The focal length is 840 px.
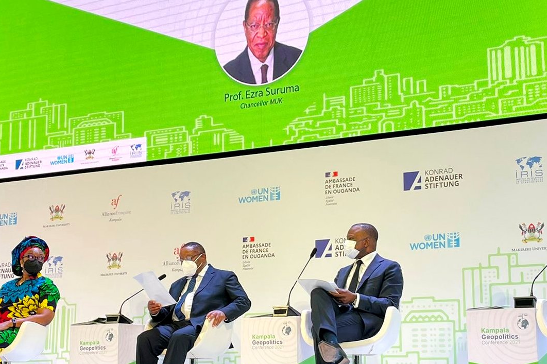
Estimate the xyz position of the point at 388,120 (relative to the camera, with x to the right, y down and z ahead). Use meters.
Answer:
(0.71, -0.38, 5.13)

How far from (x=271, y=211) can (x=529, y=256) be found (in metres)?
1.59

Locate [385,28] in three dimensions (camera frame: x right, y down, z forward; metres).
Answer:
(0.70, -0.96, 5.21)

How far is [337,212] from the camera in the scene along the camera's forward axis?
16.4 feet

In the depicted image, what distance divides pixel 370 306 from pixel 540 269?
3.12ft

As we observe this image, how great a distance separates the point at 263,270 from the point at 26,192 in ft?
6.53

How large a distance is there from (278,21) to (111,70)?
1.32m

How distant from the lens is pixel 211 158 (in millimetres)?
5665

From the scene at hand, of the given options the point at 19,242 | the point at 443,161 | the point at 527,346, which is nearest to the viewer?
the point at 527,346

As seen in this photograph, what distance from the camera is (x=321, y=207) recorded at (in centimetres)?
505

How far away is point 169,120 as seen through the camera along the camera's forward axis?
5817 mm

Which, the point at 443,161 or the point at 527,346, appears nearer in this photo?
the point at 527,346

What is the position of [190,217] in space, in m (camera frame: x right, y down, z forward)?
(-0.53, 0.23, 5.44)

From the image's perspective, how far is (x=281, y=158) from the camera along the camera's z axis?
17.2ft

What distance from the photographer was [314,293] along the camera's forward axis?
432 cm

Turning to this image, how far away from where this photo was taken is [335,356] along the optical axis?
415cm

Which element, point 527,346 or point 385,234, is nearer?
point 527,346

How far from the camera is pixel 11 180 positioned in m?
6.33

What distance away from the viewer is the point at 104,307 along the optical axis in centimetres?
558

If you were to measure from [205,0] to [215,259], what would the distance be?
1.84 meters

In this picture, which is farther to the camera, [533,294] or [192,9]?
[192,9]

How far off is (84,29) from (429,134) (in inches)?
112

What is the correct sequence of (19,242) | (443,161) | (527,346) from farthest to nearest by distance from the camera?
1. (19,242)
2. (443,161)
3. (527,346)
